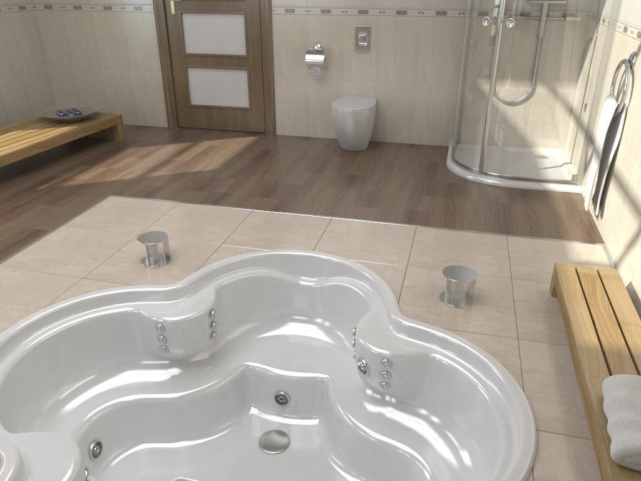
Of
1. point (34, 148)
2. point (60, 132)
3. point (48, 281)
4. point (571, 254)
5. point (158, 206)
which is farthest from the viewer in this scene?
point (60, 132)

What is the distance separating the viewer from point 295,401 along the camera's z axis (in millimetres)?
2677

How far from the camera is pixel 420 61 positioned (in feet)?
14.5

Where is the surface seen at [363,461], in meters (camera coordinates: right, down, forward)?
(0.18, 0.94, 2.35)

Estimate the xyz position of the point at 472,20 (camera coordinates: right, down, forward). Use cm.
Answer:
(100, -145, 366)

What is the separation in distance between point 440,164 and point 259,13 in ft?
6.43

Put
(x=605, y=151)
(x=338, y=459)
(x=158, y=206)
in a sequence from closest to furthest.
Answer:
(x=338, y=459), (x=605, y=151), (x=158, y=206)

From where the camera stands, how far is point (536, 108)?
3555 mm

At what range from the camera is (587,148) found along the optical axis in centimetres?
358

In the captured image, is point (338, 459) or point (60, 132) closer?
point (338, 459)

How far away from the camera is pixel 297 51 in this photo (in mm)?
4643

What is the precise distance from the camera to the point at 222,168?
13.6 feet

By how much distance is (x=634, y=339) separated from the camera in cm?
199

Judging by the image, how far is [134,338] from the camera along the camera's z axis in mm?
2581

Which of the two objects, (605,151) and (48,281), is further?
(605,151)

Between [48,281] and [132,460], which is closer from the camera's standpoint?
[132,460]

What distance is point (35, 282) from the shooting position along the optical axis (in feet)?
8.64

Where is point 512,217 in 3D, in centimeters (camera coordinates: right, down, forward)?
(115, -14, 332)

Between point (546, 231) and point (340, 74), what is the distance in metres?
2.29

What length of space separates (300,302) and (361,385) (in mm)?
596

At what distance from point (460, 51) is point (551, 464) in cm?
345

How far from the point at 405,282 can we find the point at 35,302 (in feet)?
5.53

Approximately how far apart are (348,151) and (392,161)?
0.43 meters
